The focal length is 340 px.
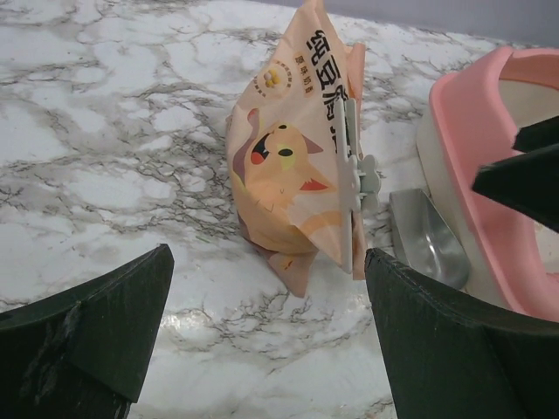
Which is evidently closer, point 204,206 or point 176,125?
point 204,206

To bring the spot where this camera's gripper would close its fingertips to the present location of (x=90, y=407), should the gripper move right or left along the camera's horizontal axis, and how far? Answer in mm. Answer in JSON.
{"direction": "left", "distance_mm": 43}

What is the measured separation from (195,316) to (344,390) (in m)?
0.175

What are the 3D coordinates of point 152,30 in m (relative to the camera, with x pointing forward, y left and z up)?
(0.496, 0.190, 0.269)

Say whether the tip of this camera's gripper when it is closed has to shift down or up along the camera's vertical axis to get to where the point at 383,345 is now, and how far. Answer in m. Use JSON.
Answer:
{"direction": "down", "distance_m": 0.030}

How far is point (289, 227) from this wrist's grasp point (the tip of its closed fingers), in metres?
0.155

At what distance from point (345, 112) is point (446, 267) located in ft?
0.834

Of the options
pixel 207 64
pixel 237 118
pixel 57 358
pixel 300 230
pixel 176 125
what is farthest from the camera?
pixel 207 64

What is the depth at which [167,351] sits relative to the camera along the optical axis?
0.336 meters

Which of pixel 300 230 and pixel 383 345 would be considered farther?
pixel 300 230

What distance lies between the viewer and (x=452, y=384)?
0.243ft

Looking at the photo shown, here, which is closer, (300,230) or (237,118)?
(300,230)

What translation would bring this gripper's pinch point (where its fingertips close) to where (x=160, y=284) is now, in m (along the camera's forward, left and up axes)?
(-0.013, 0.042, -0.009)

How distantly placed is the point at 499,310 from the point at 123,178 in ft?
1.310

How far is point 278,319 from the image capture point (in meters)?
0.371

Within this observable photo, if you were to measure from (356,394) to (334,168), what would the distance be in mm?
239

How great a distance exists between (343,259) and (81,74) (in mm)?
410

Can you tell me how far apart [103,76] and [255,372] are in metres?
0.413

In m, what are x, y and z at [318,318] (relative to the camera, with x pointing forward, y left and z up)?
(0.381, -0.041, -0.117)

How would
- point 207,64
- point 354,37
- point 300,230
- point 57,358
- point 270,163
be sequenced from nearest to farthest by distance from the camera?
point 57,358
point 300,230
point 270,163
point 207,64
point 354,37

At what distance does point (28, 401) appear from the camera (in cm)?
6.9

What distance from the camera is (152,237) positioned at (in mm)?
377

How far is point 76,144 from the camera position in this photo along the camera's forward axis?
1.316 ft

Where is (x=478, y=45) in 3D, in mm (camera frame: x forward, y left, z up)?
(659, -383, 327)

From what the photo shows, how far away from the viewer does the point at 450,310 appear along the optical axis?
0.080 metres

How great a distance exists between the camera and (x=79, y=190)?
380mm

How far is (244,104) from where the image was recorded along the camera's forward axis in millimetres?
352
